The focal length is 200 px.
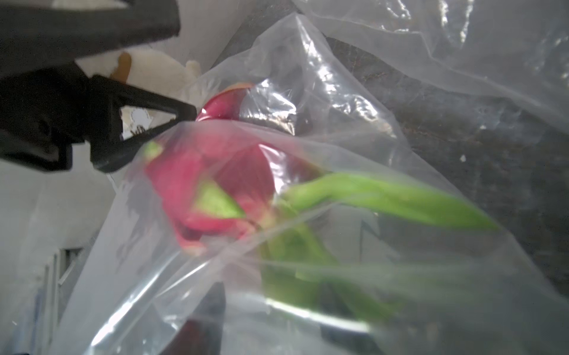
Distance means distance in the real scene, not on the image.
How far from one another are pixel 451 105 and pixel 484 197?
0.221 feet

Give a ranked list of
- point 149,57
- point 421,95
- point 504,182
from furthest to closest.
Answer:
point 149,57 > point 421,95 > point 504,182

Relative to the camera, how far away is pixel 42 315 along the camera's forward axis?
34.5 centimetres

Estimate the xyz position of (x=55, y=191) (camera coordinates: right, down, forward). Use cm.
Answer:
(-41.0, 2.4, 37.4)

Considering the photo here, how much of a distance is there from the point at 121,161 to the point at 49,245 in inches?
18.44

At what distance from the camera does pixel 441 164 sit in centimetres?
13.9

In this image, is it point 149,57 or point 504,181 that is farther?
point 149,57

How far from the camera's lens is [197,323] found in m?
0.069

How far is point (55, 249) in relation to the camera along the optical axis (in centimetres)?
41.6

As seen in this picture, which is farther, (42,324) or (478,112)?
(42,324)

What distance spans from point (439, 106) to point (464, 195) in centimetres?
6.6

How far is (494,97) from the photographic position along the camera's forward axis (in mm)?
138

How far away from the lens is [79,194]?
397 millimetres

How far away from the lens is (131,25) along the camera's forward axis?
2.80 inches

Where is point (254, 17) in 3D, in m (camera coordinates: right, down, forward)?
(-0.035, -0.260, 0.345)

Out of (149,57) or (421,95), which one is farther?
(149,57)

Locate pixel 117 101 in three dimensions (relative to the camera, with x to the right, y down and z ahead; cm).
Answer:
(-11.3, -5.2, 14.3)

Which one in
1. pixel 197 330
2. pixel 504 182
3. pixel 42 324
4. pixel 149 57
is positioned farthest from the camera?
pixel 42 324

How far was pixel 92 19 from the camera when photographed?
66mm

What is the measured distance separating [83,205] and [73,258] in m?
0.102

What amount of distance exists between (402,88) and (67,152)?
256mm

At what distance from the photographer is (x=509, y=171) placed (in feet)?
0.398

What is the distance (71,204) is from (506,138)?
0.621 meters
